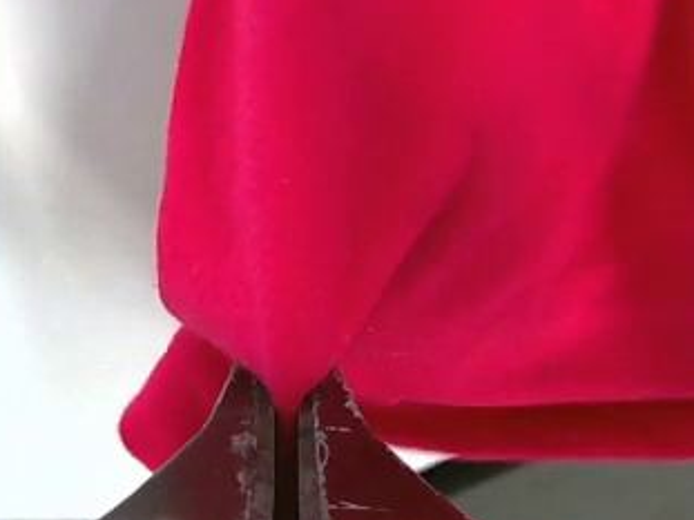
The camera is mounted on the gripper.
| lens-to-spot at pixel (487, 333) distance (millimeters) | 204 |
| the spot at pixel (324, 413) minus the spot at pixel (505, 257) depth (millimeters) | -90 |
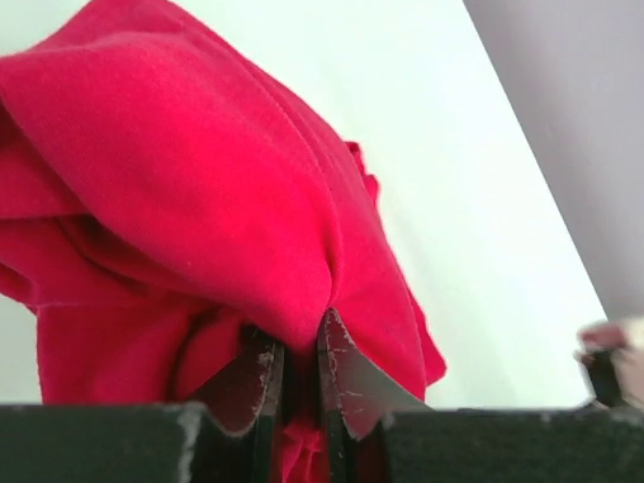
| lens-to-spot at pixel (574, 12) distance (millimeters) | 565 |
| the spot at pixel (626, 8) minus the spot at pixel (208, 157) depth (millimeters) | 413 |
